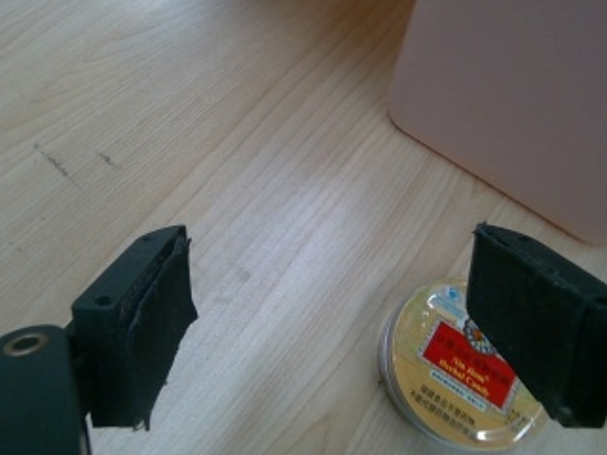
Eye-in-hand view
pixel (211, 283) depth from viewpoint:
20.0 cm
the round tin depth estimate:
17.0 cm
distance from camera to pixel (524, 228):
22.3 cm
